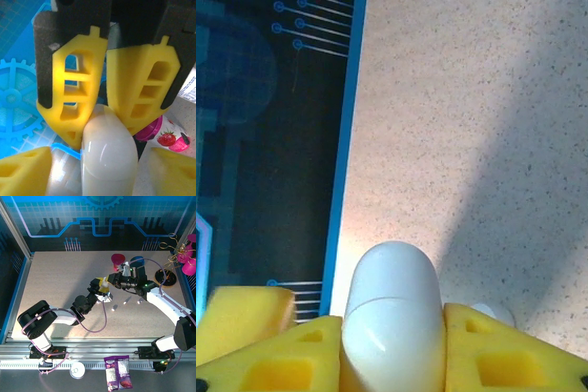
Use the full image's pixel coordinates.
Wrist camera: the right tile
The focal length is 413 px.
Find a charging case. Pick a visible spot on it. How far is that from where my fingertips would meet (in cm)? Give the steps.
Where the fingertips would meet: at (390, 333), depth ≈ 9.3 cm
Charging case: at (392, 330), depth ≈ 7.4 cm
Forward = object depth − fingertip depth = 7.4 − 9.3 = -1.9 cm
Right of the fingertips ≈ 0.0 cm
Down from the fingertips ≈ -0.8 cm
Distance = √(forward² + right² + down²) = √((-1.9)² + 0.0² + (-0.8)²) = 2.1 cm
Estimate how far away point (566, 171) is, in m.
0.33
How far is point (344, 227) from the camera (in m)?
0.69
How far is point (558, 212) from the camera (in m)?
0.33
